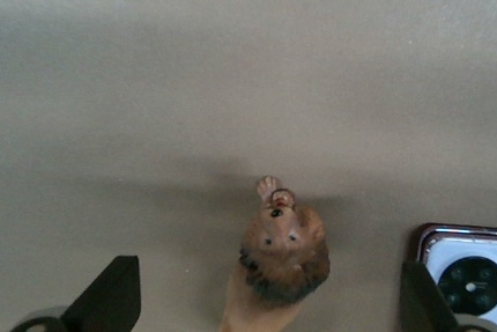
(1) how do i move the hand so it points straight at the lion @ (268, 293), left/right and up/down
Solution: 0.001 meters to the left, 0.001 meters down
